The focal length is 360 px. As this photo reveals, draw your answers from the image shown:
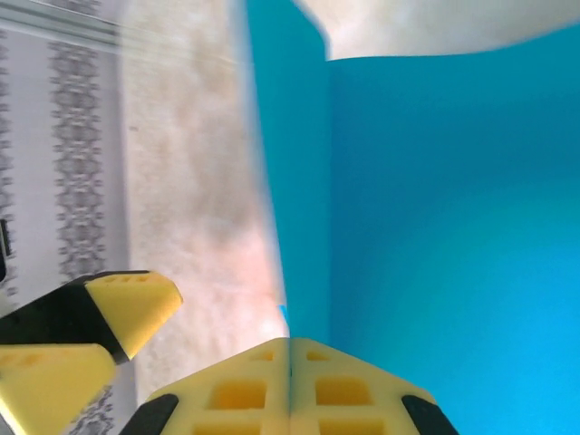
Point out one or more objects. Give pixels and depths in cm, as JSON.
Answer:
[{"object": "paper", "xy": [435, 227], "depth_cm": 15.9}]

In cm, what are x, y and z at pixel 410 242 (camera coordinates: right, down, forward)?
(5.7, 1.0, 16.9)

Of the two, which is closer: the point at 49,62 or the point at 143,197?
the point at 143,197

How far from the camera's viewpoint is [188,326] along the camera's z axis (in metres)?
0.40

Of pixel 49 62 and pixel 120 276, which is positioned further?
pixel 49 62

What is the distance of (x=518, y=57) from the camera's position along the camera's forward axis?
0.13 m

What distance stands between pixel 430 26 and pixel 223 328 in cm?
28.1

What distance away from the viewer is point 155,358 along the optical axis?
0.50 m

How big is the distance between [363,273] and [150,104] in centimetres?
41.0

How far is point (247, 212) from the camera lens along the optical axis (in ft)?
0.93

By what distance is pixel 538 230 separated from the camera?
12.8cm

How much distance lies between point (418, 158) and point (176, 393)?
0.463 feet

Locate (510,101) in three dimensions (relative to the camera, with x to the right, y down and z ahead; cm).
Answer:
(8.3, -4.5, 13.3)

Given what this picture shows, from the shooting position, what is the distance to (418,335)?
16.8cm

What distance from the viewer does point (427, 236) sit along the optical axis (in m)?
0.16

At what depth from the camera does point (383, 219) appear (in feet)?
0.59

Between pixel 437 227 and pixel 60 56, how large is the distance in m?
0.68

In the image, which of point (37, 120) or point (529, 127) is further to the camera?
point (37, 120)
